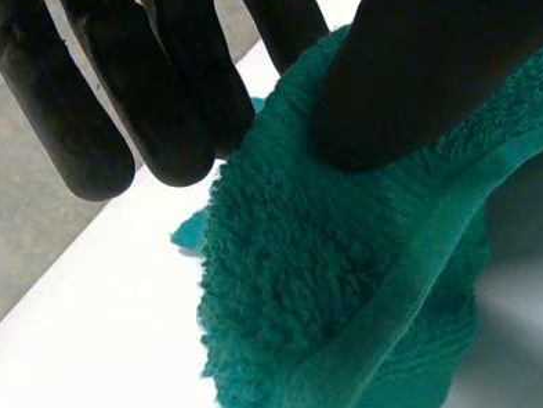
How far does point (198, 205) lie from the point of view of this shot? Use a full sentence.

In this image, the depth of point (198, 205) is roughly 45.0 centimetres.

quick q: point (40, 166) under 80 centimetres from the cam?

yep

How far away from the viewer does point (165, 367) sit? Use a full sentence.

The camera sees point (165, 367) at a depth of 31.2 centimetres.

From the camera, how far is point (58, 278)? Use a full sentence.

From the lens, point (58, 278) is about 57.5 centimetres away.

